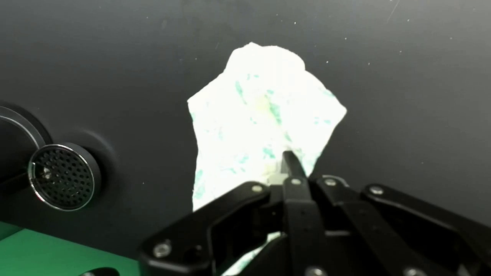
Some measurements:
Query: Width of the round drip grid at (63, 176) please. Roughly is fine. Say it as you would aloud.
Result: nine centimetres
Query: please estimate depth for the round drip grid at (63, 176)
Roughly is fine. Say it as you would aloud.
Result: thirty-six centimetres
